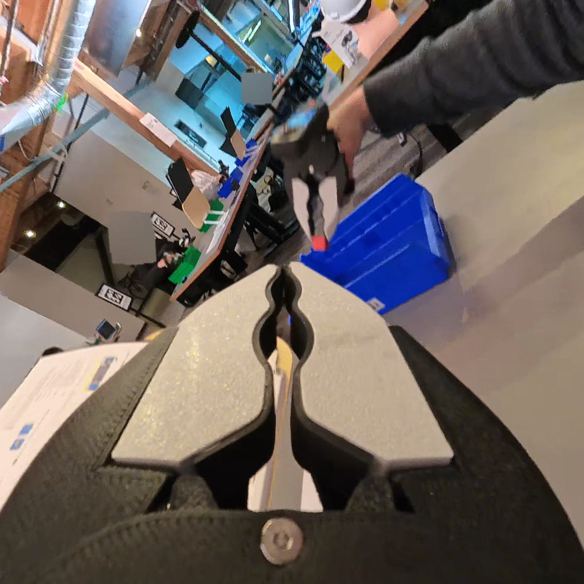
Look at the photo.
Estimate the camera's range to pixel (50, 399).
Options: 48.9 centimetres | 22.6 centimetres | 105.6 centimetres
48.9 centimetres
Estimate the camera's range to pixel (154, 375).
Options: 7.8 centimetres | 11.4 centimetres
7.8 centimetres
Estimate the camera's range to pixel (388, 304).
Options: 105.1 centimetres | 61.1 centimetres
61.1 centimetres
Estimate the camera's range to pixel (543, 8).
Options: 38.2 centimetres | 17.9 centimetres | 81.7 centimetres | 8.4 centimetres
38.2 centimetres
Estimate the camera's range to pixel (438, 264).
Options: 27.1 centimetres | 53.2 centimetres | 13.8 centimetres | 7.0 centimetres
53.2 centimetres
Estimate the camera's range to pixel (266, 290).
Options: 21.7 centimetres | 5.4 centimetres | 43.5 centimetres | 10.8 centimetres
10.8 centimetres
